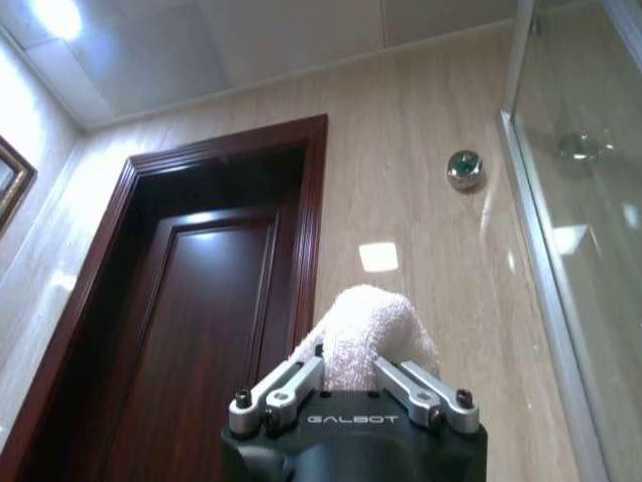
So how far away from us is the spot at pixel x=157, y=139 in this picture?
51.6 inches
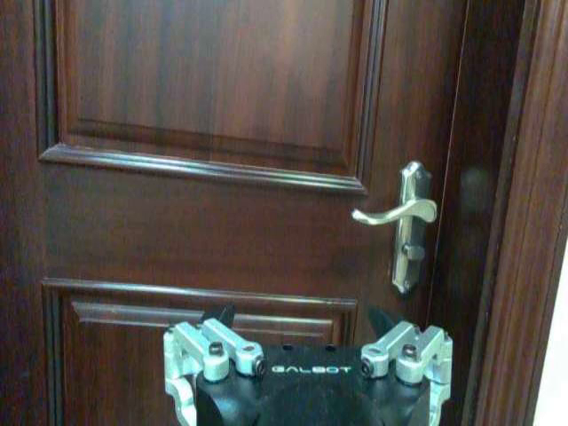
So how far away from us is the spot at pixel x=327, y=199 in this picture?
16.3 inches
